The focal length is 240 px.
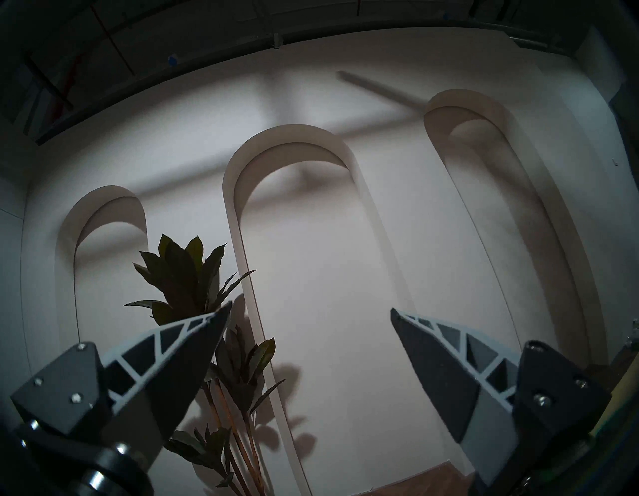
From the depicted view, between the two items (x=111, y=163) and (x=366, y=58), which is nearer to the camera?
(x=111, y=163)

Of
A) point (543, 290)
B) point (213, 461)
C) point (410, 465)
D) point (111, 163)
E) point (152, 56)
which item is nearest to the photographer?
point (213, 461)

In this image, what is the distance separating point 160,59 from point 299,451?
4422 millimetres

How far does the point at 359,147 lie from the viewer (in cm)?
142.3

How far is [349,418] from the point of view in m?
1.215

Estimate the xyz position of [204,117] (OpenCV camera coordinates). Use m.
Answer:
(-0.725, -0.854, 1.520)

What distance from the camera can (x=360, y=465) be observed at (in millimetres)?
1144

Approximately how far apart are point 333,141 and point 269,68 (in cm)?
78.1

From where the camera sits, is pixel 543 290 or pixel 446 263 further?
pixel 543 290

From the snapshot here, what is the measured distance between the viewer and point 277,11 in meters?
2.496

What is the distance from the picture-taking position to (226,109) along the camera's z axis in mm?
1533

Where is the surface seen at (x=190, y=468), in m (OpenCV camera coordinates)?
(-0.709, 1.280, 1.118)

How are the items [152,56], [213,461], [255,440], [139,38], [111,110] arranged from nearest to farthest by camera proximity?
[213,461] → [255,440] → [111,110] → [139,38] → [152,56]

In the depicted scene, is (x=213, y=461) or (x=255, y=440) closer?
(x=213, y=461)

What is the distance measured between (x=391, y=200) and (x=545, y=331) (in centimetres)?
132.4

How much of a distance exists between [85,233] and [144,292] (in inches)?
29.32

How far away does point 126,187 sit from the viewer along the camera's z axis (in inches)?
55.09

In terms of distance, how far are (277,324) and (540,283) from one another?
67.00 inches

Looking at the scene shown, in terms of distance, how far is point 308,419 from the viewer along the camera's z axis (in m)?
1.224

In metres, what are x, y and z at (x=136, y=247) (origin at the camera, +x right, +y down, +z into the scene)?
(-1.169, 0.013, 1.492)

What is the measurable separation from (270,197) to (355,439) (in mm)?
1494

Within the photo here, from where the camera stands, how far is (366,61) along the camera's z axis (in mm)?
1634

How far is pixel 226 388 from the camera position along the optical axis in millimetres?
1023
